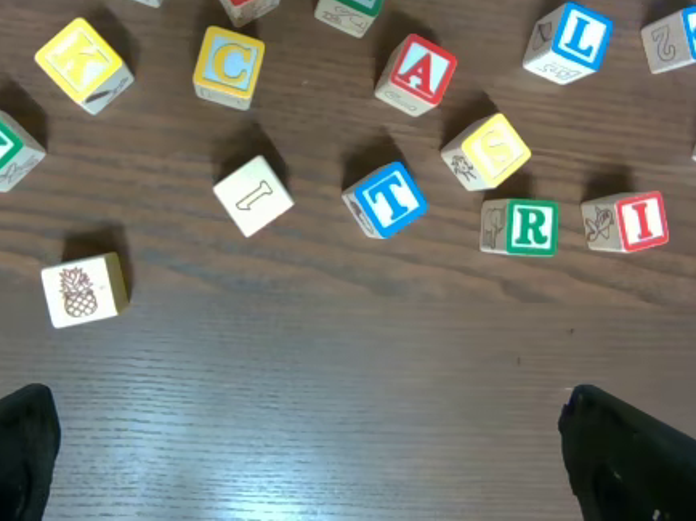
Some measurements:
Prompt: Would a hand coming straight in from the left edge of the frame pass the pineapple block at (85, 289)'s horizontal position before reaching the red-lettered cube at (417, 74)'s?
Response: yes

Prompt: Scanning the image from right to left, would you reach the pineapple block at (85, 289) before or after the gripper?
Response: after

